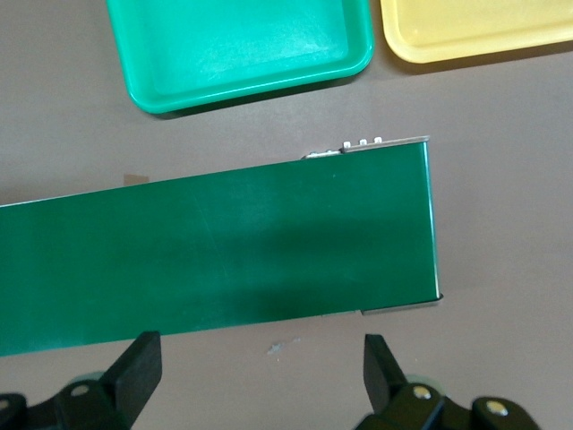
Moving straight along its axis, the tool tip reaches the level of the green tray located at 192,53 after 22.9cm.
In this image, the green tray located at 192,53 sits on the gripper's left.
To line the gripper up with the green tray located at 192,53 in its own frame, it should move 9.0cm to the left and 20.8cm up.
